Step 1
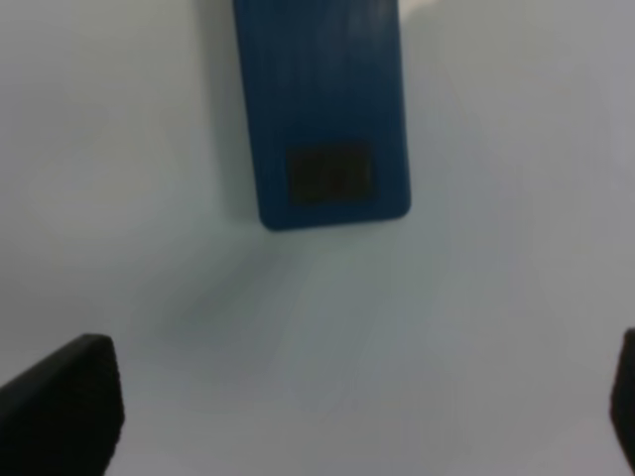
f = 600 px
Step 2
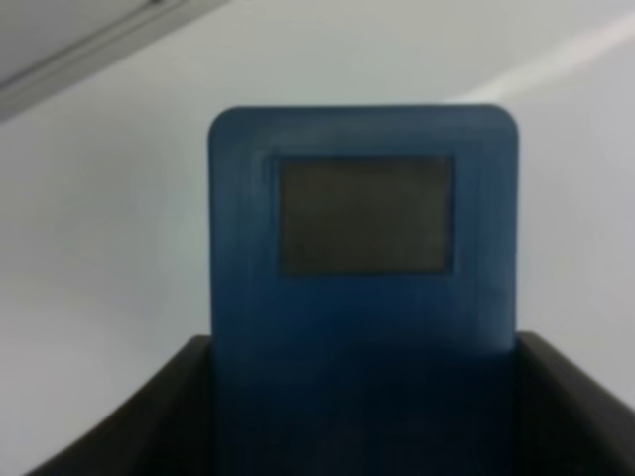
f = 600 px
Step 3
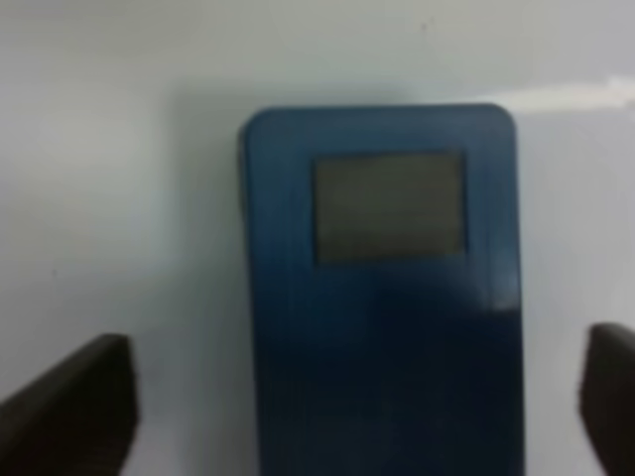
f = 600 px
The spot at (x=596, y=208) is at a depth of fourteen centimetres.
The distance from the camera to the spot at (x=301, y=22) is thirteen centimetres.
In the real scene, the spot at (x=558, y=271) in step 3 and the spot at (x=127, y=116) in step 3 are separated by ten centimetres, point to point.
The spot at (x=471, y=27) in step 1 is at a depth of nineteen centimetres.
